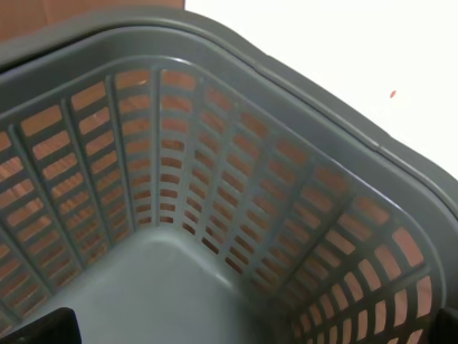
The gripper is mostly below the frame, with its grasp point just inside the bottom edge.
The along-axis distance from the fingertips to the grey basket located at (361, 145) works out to 116 mm.
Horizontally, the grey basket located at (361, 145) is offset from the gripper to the right.
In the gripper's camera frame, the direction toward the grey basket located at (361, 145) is up.
